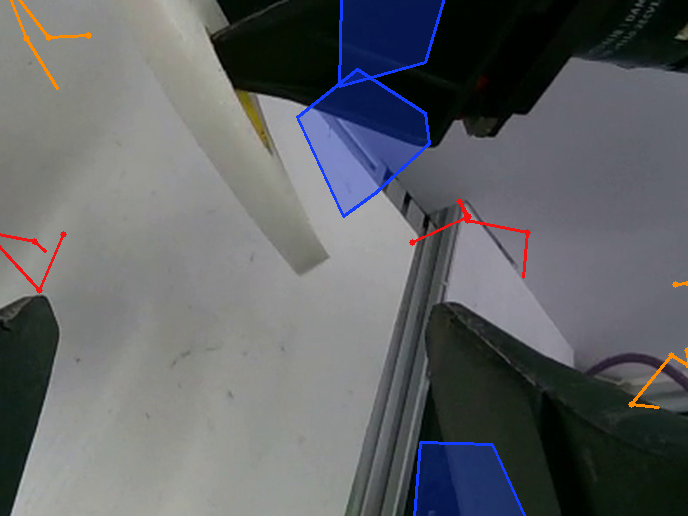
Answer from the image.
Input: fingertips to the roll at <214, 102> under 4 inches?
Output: yes
